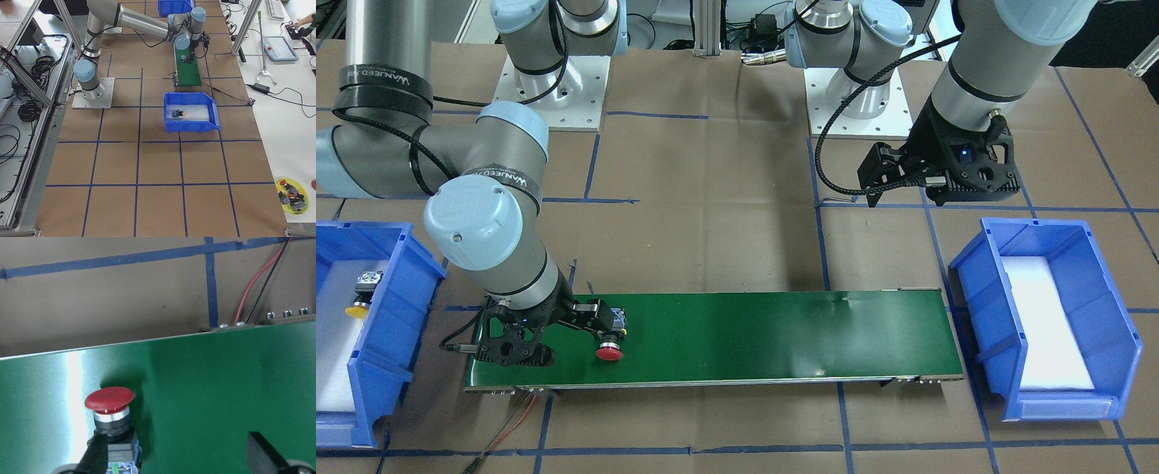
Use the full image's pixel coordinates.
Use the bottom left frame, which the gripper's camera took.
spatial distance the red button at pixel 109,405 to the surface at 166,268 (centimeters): 16.2
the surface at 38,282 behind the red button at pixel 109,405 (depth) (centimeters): 8.2
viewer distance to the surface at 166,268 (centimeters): 25.6
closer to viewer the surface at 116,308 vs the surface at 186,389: surface at 186,389
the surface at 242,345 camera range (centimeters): 19.7
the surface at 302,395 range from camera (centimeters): 20.2
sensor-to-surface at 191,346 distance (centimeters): 19.8
